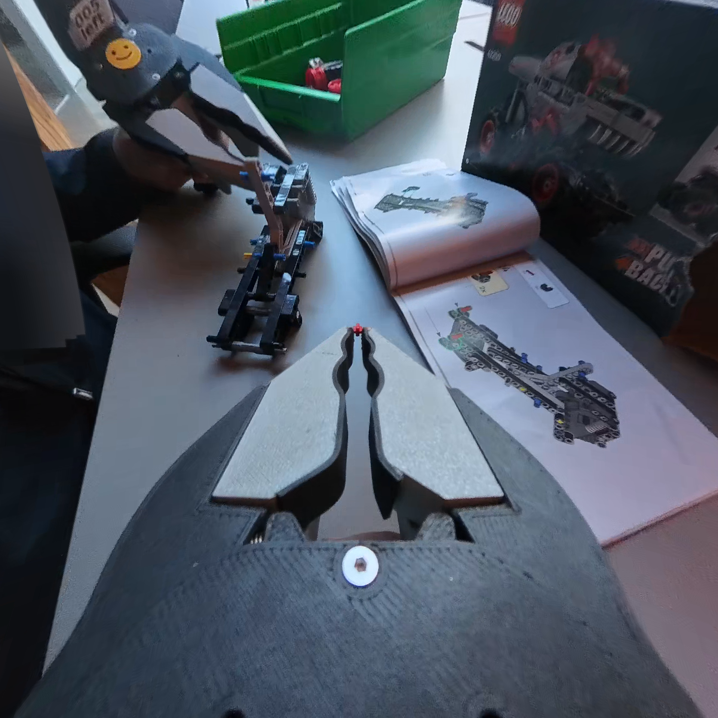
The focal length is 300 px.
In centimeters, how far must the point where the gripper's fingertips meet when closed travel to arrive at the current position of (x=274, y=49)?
54.6

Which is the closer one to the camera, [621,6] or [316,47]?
[621,6]

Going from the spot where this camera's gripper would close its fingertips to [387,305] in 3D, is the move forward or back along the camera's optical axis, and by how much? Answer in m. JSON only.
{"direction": "forward", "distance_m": 0.088}

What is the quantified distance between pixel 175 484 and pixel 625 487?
20.7 centimetres

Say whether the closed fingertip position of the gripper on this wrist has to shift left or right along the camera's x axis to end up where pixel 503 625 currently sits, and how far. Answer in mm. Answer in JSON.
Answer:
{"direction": "right", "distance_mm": 21}

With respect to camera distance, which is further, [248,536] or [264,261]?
[264,261]

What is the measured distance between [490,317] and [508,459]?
17.1 cm

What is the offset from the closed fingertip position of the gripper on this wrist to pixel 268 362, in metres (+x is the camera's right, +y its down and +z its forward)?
(-0.066, 0.017, 0.066)

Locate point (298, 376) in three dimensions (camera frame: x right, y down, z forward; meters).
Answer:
(-0.020, 0.006, 0.101)

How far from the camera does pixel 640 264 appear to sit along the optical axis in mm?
204

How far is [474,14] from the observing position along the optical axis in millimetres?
696

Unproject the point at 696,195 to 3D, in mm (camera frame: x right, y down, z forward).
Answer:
(185, -90, 165)

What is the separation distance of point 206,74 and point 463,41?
24.63 inches

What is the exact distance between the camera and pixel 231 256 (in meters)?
0.287

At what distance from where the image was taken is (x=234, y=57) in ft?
1.356

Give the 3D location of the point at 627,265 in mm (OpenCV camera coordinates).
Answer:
(188, -66, 211)

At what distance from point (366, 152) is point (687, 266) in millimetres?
347

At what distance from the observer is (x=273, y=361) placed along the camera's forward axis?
219 mm

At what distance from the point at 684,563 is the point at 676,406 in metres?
0.087

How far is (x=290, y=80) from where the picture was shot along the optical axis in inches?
19.04

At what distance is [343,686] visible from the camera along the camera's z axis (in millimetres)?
38

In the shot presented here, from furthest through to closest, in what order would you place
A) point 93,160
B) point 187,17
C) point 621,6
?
point 187,17 → point 93,160 → point 621,6

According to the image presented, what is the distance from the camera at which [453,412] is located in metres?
0.087

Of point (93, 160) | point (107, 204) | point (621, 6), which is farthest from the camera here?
point (107, 204)

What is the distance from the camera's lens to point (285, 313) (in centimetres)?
21.3

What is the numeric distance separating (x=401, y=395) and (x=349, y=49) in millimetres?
403

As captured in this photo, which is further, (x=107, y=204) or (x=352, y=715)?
(x=107, y=204)
